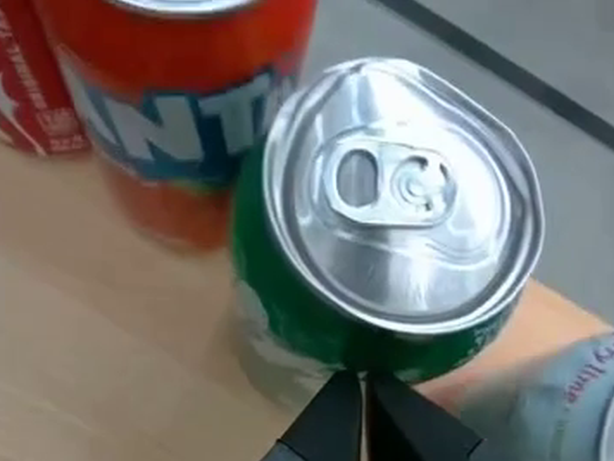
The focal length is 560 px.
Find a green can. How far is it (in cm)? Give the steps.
Position in the image: (385, 230)
Edges: (233, 247), (541, 194)
Apparent size = √((541 − 233)² + (247 − 194)²) = 313 px
Physical size ≈ 6.4 cm
Distance from the camera = focal length × physical size ÷ apparent size = 560 × 6.4 ÷ 313 = 11.5 cm
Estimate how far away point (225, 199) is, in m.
0.177
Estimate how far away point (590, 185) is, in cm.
148.1
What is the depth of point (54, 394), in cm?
19.9
